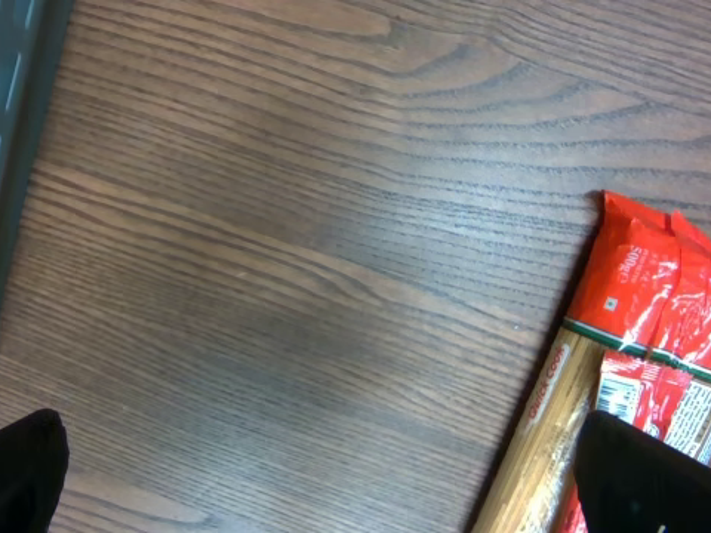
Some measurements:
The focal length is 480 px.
Moving forward 4 cm along where it's aimed, does the hand stay short of the red packet at pixel (653, 341)? yep
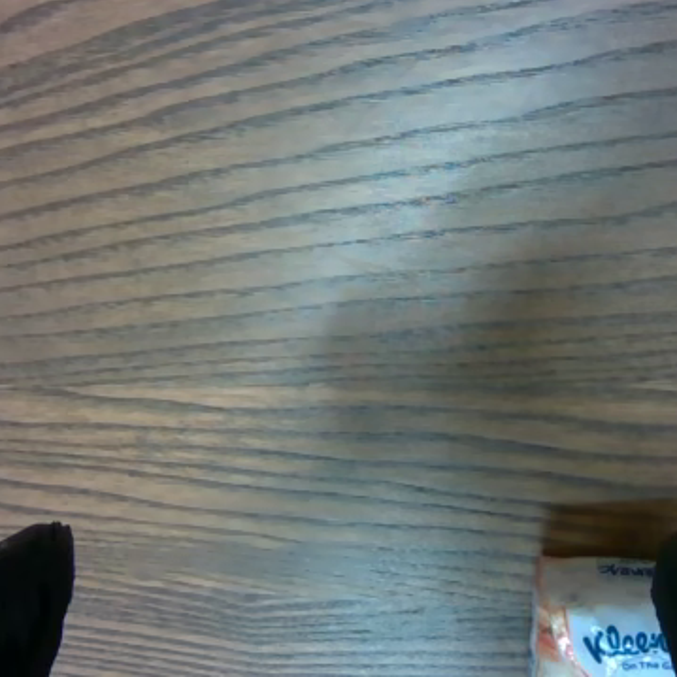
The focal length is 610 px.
Moving forward 5.4 cm along where it's aimed, does the hand stay short of the tissue pack at pixel (606, 630)? nope
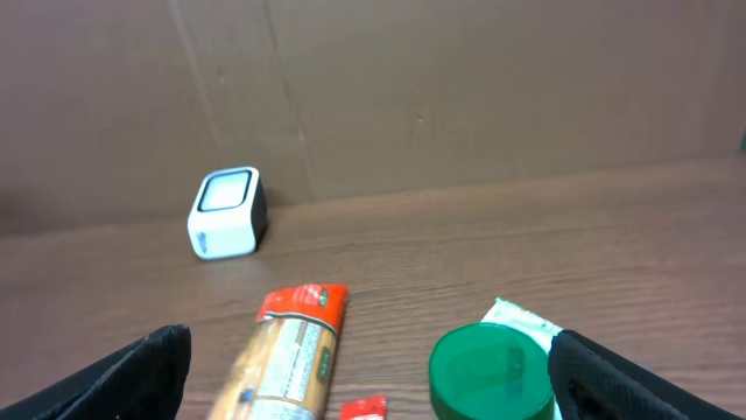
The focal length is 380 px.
Moving forward 10 cm along where it's aimed, does the hand stay short of the green lid at pixel (490, 372)? nope
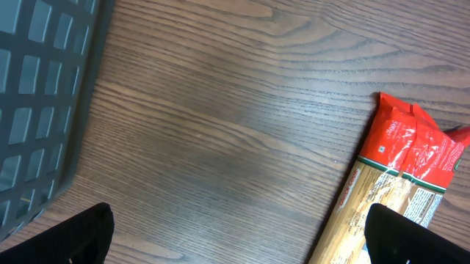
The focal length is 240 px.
Moving forward 5 cm along where it's aimed, does the hand stay short of the pasta packet at pixel (400, 182)? yep
